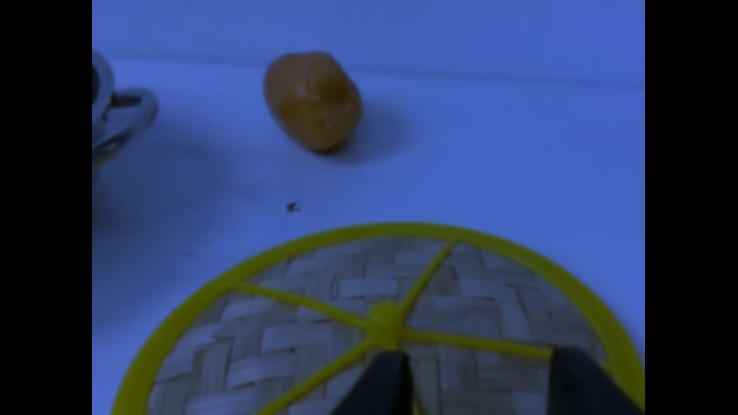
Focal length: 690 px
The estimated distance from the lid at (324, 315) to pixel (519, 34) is 348 mm.
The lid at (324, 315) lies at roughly 311 mm from the camera.
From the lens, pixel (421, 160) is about 482 mm away.
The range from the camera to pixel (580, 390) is 94 mm.
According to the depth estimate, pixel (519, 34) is 564 mm from the camera.
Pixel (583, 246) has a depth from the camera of 388 mm.
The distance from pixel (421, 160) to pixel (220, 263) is 158 mm.
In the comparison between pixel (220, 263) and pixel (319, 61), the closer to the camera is pixel (220, 263).
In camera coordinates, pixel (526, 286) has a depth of 332 mm.
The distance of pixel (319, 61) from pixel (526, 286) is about 221 mm.
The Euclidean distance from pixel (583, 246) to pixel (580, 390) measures 309 mm.
